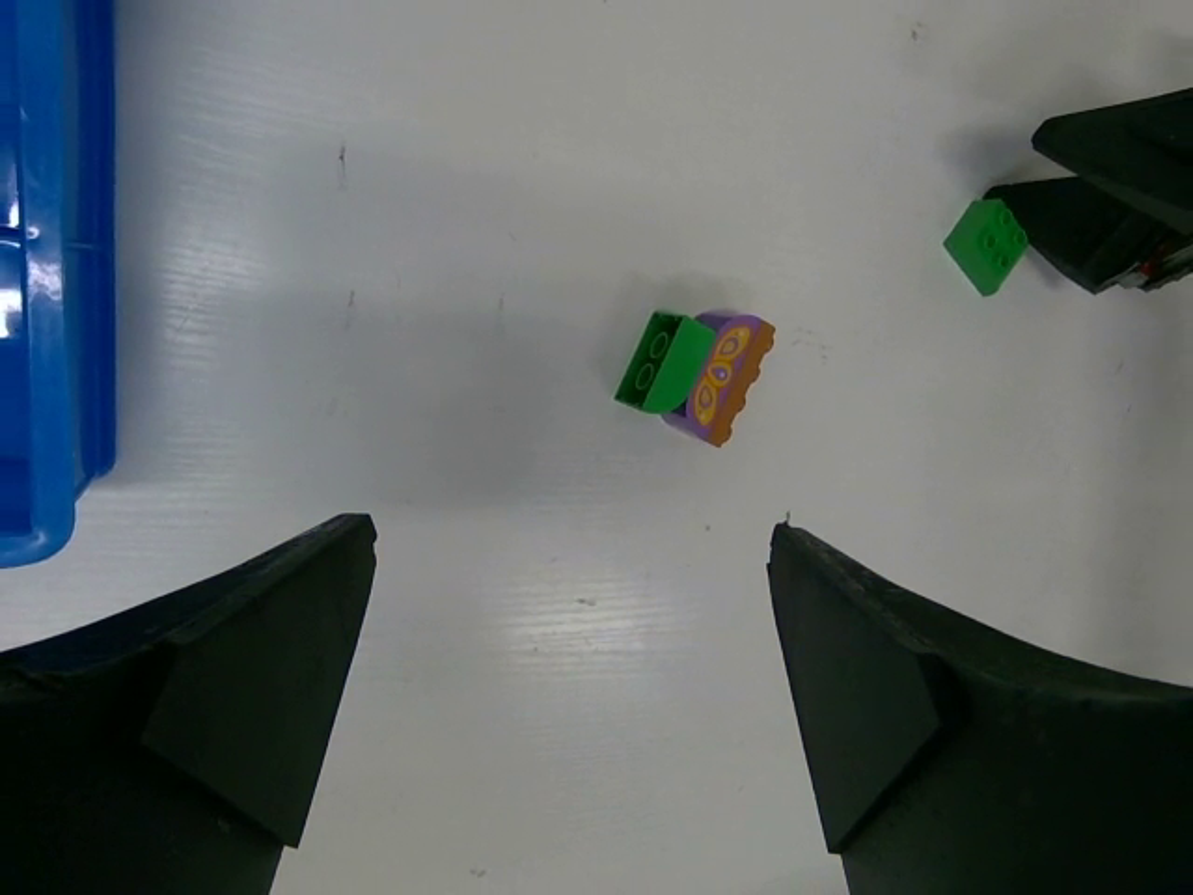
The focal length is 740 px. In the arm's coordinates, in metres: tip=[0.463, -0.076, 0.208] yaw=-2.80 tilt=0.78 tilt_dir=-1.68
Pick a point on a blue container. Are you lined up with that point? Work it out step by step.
Blue container: at (56, 41)
Going straight down, the gripper lands at: (412, 413)
Error right in the image ≈ -0.098 m
Error up in the image ≈ 0.112 m
Image right, in the arm's axes = (cos(yaw), sin(yaw)) = (cos(-2.80), sin(-2.80)) = (-0.942, -0.335)
Image up, in the arm's axes = (-sin(yaw), cos(yaw)) = (0.335, -0.942)
Move = error right · image right + error up · image up = -0.098 · (-0.942, -0.335) + 0.112 · (0.335, -0.942) = (0.130, -0.073) m
New position = tip + move = (0.463, -0.076) + (0.130, -0.073) = (0.593, -0.149) m
Length of the move = √(0.130² + (-0.073)²) = 0.149 m
Lined up (within 0.02 m)? 0.149 ≥ 0.02, so no
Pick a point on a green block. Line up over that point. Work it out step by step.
Green block: at (988, 241)
Going straight down, the gripper lands at: (412, 413)
Error right in the image ≈ 0.320 m
Error up in the image ≈ 0.085 m
Image right, in the arm's axes = (cos(yaw), sin(yaw)) = (cos(-2.80), sin(-2.80)) = (-0.942, -0.335)
Image up, in the arm's axes = (-sin(yaw), cos(yaw)) = (0.335, -0.942)
Move = error right · image right + error up · image up = 0.320 · (-0.942, -0.335) + 0.085 · (0.335, -0.942) = (-0.273, -0.187) m
New position = tip + move = (0.463, -0.076) + (-0.273, -0.187) = (0.190, -0.263) m
Length of the move = √((-0.273)² + (-0.187)²) = 0.331 m
Lined up before moving (within 0.02 m)? 0.331 ≥ 0.02, so no
